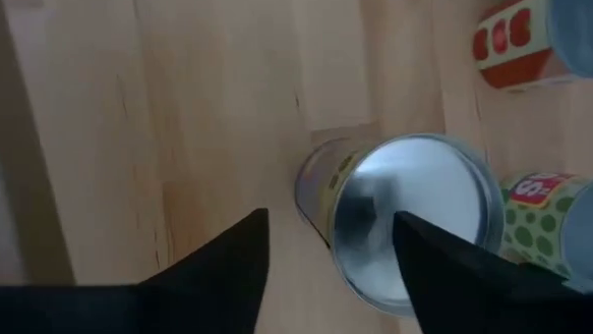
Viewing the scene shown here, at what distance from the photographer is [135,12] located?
185mm

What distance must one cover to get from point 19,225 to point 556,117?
34.7 cm

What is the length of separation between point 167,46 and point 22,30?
72 millimetres

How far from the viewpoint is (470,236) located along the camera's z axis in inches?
4.45

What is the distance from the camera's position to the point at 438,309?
77 millimetres

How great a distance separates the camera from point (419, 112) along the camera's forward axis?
0.212m

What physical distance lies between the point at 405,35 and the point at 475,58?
5.1 cm

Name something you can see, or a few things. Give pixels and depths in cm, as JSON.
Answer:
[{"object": "green-dotted can", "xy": [428, 178], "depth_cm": 11.1}]

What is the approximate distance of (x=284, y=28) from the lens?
197mm

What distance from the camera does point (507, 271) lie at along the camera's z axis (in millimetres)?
65

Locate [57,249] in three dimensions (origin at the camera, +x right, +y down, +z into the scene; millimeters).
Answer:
(-134, 46, 187)

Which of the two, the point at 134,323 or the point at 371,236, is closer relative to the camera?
the point at 134,323

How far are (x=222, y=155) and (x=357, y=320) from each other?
139 mm

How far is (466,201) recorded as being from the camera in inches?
4.43

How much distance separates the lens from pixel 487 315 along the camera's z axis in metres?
0.060

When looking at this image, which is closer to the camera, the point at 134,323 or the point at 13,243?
the point at 134,323

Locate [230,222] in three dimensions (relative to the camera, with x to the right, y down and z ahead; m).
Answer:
(-0.040, 0.033, 0.200)

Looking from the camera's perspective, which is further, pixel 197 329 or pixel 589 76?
pixel 589 76
